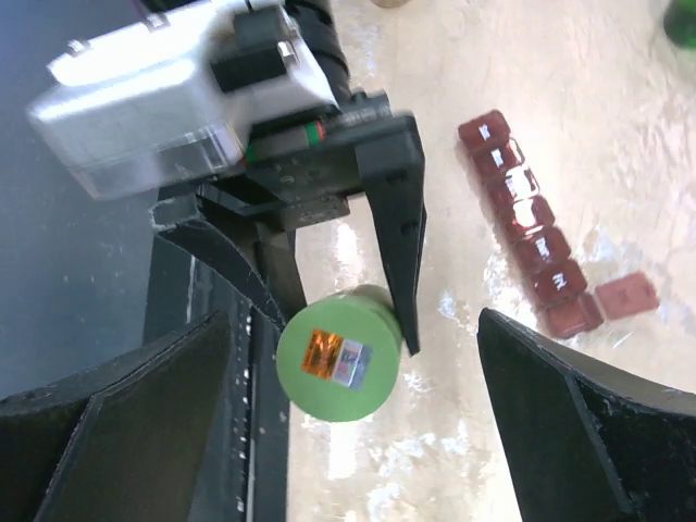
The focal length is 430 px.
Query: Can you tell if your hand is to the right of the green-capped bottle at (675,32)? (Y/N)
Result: N
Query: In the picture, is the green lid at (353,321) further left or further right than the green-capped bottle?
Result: Left
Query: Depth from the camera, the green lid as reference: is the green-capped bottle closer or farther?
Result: Farther
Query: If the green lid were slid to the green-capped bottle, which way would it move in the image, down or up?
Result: Up
